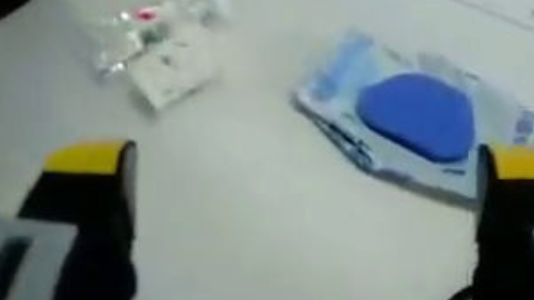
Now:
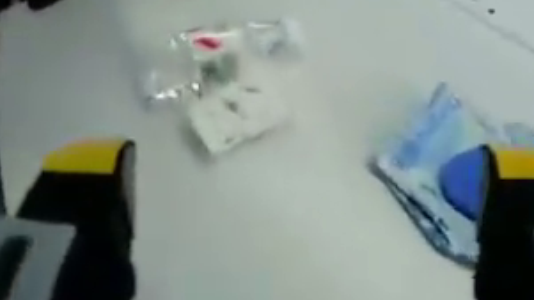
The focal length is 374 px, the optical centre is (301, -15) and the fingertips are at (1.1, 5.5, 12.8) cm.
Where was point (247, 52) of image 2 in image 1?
[179, 18]
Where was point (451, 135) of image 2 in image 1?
[366, 68]
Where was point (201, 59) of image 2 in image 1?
[140, 29]
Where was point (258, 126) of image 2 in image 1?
[192, 79]
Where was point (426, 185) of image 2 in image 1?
[346, 113]
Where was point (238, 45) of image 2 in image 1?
[171, 14]
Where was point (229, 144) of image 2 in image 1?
[169, 97]
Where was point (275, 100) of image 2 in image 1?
[203, 50]
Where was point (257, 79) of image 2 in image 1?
[187, 36]
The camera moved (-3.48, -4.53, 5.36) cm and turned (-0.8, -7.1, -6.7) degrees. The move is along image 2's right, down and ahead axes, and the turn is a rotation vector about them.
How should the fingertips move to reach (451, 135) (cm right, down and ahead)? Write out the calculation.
In image 1: (366, 68)
Lens distortion: too large to triangulate
Depth by eye ≈ 28.6 cm
Right of the camera ≈ 13.0 cm
Down from the camera ≈ 13.0 cm
Offset = (right, down, depth) − fingertips = (13.0, 13.0, 28.6) − (1.1, 5.5, 12.8) = (11.9, 7.5, 15.8) cm
Would closing now pinch that exact spot? no
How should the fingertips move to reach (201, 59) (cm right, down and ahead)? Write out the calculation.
In image 1: (140, 29)
Lens distortion: large, but it has little effect on this depth
With the camera's turn undone = (140, 29) rotated by (0.8, 7.1, 6.7) degrees = (189, 6)
Disparity in y = 6 − 59 = -53 px
Pixels from centre = 6 − (-15) = 21 px
Depth = (focal length × move down − pixels from centre × move ahead) ÷ disparity = (374 × (-4.53) − 21 × 5.36) ÷ (-53) = (-1694.22 − 112.56) ÷ (-53) = -1806.78 ÷ (-53) = 34.1 cm
Right of the camera ≈ -9.5 cm
Down from the camera ≈ 7.0 cm
Offset = (right, down, depth) − fingertips = (-9.5, 7.0, 34.1) − (1.1, 5.5, 12.8) = (-10.6, 1.5, 21.3) cm
Would closing now pinch that exact spot? no
